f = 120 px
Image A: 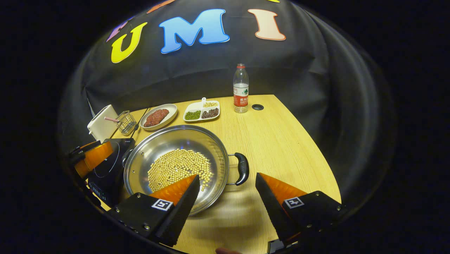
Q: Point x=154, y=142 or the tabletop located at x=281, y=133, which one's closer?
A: Point x=154, y=142, it seems.
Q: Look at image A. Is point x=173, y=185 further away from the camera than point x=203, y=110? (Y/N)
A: N.
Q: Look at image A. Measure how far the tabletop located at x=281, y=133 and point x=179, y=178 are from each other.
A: About 33.0 centimetres.
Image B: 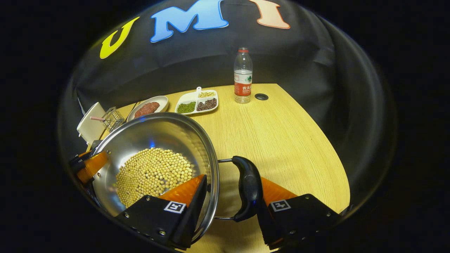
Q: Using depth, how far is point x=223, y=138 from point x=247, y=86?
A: Somewhere around 19.8 centimetres.
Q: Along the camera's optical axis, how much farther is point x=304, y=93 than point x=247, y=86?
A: 14.9 centimetres.
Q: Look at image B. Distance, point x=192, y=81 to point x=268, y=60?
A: Around 36.5 centimetres.
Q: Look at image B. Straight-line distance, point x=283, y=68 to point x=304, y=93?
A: About 19.6 centimetres apart.
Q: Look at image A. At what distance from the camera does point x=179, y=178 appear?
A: Somewhere near 23.3 centimetres.
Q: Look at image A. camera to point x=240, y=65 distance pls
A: Close to 33.0 centimetres.
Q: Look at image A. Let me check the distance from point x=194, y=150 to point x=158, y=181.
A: Estimated: 13.9 centimetres.
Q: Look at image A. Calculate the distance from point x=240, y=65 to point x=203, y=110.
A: About 25.1 centimetres.
